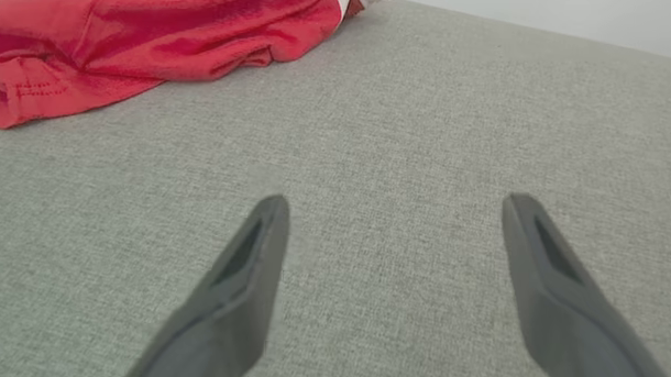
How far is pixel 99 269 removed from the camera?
0.208 metres

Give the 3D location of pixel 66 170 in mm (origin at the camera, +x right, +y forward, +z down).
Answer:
(-120, 250, -8)

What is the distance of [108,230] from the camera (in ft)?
0.728

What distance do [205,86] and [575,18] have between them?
1.464ft

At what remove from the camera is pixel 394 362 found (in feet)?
0.594

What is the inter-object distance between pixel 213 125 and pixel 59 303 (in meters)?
0.112

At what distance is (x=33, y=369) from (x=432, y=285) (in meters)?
0.140

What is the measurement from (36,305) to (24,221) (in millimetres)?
46

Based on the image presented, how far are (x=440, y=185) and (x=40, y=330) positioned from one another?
0.166 meters

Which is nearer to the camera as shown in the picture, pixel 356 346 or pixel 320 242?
pixel 356 346

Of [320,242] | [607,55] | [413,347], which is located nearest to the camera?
[413,347]

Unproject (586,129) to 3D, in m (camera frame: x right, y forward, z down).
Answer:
(0.140, 0.283, -0.033)

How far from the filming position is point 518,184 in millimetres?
244

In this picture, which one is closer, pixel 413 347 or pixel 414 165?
pixel 413 347

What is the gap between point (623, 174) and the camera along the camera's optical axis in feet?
0.827

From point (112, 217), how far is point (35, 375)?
0.070 meters

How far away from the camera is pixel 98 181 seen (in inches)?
9.59

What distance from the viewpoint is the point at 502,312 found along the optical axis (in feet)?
0.636

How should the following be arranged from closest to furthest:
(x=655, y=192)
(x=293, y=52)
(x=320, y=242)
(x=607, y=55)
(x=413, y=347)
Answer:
(x=413, y=347) → (x=320, y=242) → (x=655, y=192) → (x=293, y=52) → (x=607, y=55)

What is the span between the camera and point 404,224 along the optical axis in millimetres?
224

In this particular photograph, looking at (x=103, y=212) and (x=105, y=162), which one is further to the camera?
(x=105, y=162)

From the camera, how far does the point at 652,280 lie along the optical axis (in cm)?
20.3

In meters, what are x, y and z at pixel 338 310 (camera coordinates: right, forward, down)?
(0.001, 0.195, 0.045)
